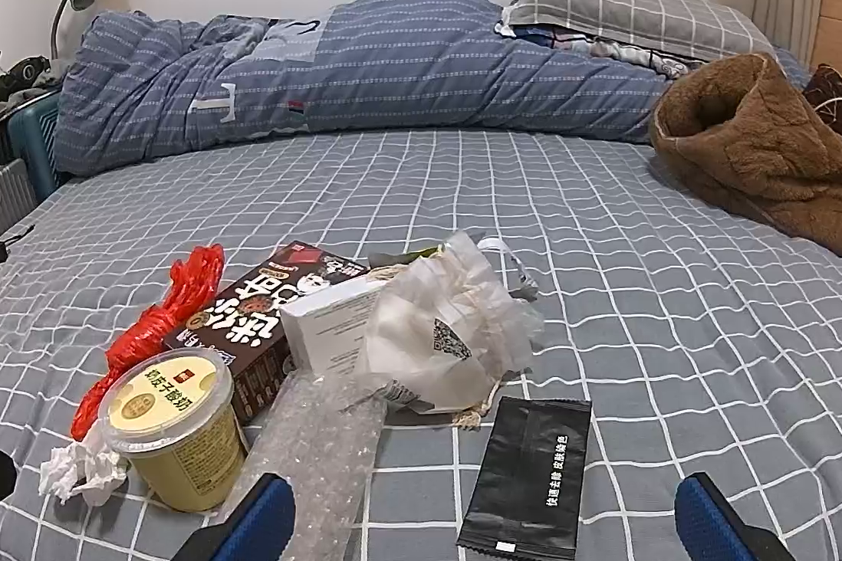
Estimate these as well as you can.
Estimate how far from the lens the white plastic bag is. Use cm. Use a full sentence.
The white plastic bag is at a depth of 27.6 cm.
how wide would u say the black sachet is
Use cm. Use a full sentence.
The real width of the black sachet is roughly 6.0 cm.
Point to a brown coat, then give the depth in cm.
x=784, y=157, 52.8 cm
The bubble wrap — depth in cm? Use a full sentence.
The bubble wrap is at a depth of 24.7 cm.
